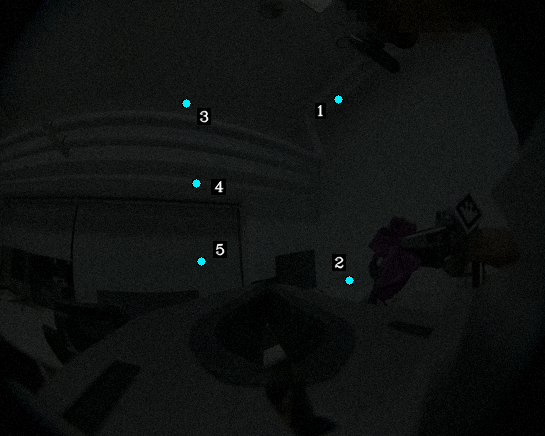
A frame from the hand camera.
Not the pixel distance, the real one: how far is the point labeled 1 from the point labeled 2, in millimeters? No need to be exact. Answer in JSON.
{"result_mm": 2244}
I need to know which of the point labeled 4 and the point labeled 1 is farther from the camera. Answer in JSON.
{"result": "point labeled 1"}
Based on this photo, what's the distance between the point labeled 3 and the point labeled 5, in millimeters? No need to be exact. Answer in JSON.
{"result_mm": 1741}
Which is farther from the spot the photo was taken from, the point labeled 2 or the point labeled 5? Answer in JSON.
{"result": "point labeled 2"}
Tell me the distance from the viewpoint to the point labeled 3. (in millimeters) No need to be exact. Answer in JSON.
{"result_mm": 1105}
